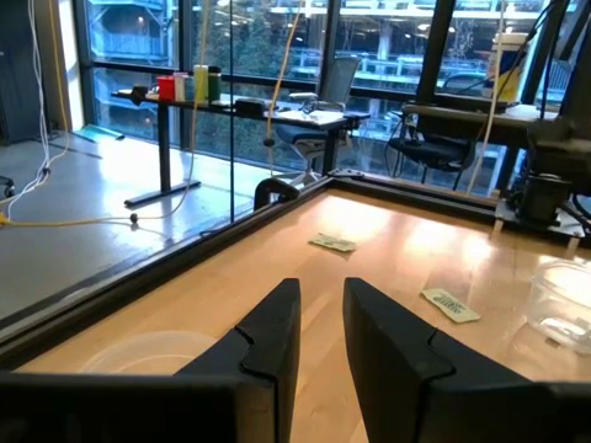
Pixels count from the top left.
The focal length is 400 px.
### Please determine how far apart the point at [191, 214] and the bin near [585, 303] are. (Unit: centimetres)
268.8 centimetres.

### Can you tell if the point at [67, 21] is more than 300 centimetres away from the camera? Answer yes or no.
Yes.

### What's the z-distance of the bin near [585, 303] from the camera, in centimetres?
39.3 centimetres.

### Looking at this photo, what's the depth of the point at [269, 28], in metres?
3.472 metres.

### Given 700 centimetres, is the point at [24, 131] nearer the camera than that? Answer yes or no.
Yes.

